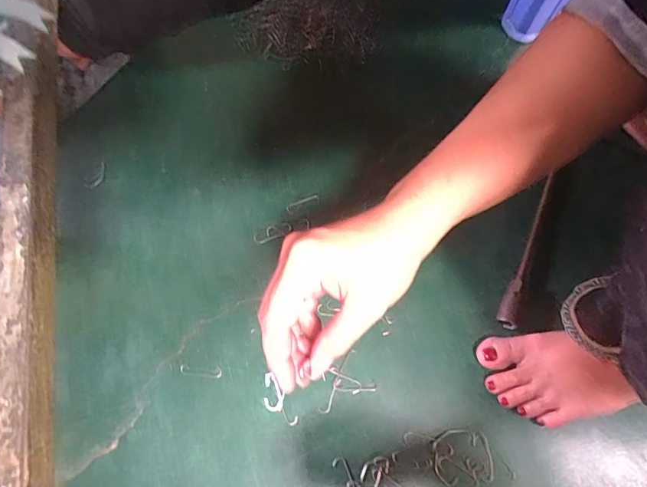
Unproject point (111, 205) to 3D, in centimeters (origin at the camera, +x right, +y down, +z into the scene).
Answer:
(-24.8, -4.5, 50.0)

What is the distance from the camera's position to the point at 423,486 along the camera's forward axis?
404 mm

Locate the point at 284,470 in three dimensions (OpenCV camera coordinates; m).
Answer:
(-0.038, 0.218, 0.411)

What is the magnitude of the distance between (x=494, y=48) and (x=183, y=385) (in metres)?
0.600

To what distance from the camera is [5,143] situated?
1.120 feet

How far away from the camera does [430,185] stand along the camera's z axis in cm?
25.6

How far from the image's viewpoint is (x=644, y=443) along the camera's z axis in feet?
1.366

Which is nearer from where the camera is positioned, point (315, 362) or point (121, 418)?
point (315, 362)

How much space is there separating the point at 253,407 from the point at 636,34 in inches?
16.82

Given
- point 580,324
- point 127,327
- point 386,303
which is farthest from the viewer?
point 127,327

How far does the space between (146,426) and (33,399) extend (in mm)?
162

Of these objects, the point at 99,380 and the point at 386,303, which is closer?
the point at 386,303

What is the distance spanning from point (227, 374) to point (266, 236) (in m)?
0.154

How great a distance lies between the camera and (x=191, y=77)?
0.549 metres

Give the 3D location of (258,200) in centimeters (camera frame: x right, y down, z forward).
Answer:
(-7.7, -5.1, 50.7)

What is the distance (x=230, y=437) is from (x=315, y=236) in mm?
283

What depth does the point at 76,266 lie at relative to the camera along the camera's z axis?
47.1cm

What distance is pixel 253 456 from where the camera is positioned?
16.33 inches

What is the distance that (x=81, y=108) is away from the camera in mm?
541

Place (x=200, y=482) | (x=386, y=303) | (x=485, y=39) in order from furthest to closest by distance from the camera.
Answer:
(x=485, y=39) > (x=200, y=482) > (x=386, y=303)

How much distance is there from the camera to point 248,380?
0.436m

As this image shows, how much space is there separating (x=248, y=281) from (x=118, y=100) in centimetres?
30.4
